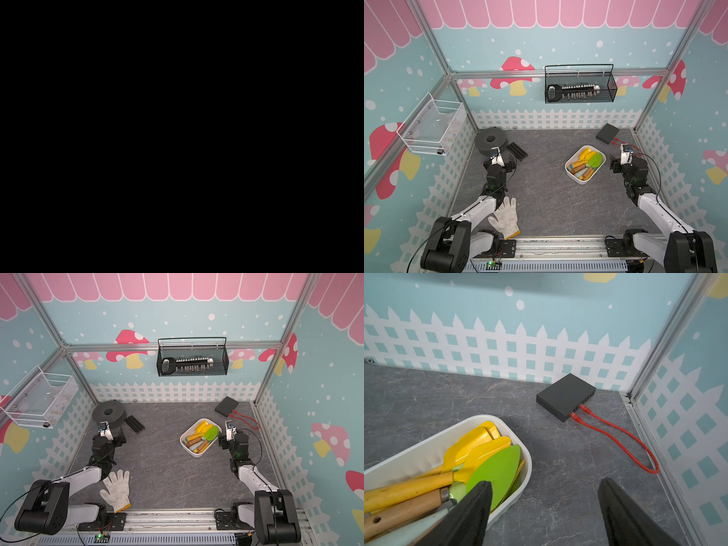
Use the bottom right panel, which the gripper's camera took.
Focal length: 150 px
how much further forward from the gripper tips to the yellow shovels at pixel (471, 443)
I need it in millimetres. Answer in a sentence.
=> Depth-wise, along the approach, the yellow shovels at pixel (471, 443) lie in front of the fingers by 162 mm.
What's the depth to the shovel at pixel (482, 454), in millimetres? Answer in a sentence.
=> The shovel at pixel (482, 454) lies at roughly 273 mm from the camera.
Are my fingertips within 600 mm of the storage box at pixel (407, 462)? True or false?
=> True.
